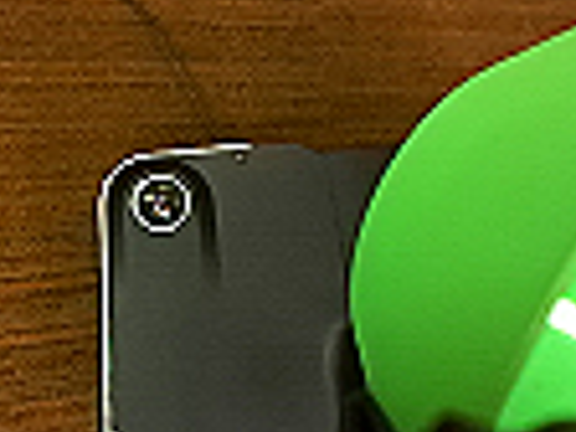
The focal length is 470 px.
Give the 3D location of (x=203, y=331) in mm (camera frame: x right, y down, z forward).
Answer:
(-77, 105, 426)

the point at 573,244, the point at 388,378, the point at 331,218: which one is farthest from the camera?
the point at 331,218

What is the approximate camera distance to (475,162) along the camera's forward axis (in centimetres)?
10.7

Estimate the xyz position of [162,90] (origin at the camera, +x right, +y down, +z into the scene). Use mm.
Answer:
(-162, -162, 603)

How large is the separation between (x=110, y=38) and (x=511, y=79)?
662 mm

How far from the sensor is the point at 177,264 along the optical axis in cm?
43.8

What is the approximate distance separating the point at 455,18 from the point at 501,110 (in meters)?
0.871

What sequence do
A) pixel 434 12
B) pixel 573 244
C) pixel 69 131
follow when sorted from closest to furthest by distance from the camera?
1. pixel 573 244
2. pixel 69 131
3. pixel 434 12

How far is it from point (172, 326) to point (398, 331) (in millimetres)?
344

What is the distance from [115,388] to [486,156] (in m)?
0.391

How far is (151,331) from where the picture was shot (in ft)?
1.375

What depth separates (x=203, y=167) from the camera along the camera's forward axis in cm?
47.3

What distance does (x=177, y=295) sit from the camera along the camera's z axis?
0.430 m

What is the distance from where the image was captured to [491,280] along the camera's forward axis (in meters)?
0.091

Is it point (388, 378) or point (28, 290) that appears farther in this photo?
point (28, 290)

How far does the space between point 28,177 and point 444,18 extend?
74.7 cm

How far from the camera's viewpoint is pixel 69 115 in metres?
0.586

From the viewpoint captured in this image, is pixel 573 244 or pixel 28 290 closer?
pixel 573 244

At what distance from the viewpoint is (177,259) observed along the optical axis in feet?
1.439

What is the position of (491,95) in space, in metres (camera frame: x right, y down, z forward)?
(0.051, -0.031, 0.116)

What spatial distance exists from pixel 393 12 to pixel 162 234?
625 millimetres

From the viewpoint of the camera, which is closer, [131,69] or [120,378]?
[120,378]

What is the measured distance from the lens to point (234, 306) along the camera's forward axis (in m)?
0.437
